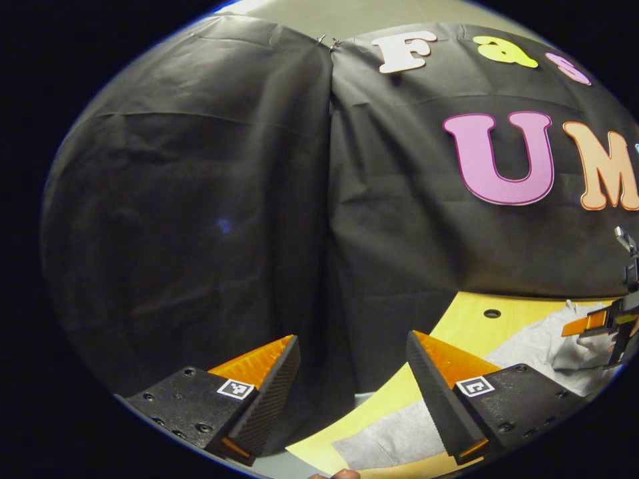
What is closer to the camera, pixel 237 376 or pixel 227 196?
pixel 237 376

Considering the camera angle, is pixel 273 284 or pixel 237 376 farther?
pixel 273 284

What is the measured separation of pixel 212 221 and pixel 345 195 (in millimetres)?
449

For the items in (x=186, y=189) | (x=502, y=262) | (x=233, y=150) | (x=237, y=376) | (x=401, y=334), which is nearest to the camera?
(x=237, y=376)

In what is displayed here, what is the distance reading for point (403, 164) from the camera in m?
0.577

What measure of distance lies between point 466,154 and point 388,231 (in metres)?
0.370

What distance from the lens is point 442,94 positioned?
1.396 feet

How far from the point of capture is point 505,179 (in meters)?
0.383

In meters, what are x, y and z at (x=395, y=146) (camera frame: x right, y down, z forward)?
(0.226, -0.332, 0.574)

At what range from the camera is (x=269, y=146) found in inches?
17.56

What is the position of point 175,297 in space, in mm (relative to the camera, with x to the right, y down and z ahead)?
(-259, 110, 300)

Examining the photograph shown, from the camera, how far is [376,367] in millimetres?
735

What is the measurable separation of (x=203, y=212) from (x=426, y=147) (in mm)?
608

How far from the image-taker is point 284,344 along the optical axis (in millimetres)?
125

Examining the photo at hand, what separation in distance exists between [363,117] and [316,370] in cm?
97.0

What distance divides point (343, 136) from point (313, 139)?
5.35 inches

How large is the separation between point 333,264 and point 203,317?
1.556ft

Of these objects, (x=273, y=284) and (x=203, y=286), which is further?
(x=273, y=284)

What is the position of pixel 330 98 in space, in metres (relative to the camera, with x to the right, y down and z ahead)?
(0.016, -0.602, 0.639)

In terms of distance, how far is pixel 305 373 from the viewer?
1.743 feet

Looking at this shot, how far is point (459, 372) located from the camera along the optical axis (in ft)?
0.223

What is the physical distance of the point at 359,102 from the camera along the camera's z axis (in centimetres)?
59.3

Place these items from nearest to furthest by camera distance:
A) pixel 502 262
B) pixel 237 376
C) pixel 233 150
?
pixel 237 376, pixel 233 150, pixel 502 262
